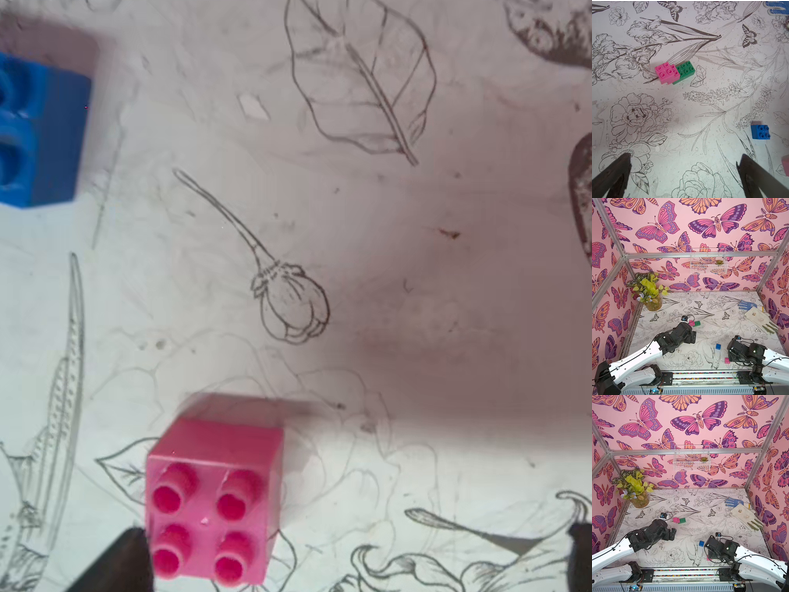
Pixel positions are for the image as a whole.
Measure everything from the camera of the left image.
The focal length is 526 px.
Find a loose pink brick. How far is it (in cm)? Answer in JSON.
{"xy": [212, 507], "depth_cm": 12.9}
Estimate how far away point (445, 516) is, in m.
0.152
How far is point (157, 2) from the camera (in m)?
0.133
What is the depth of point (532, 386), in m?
0.144
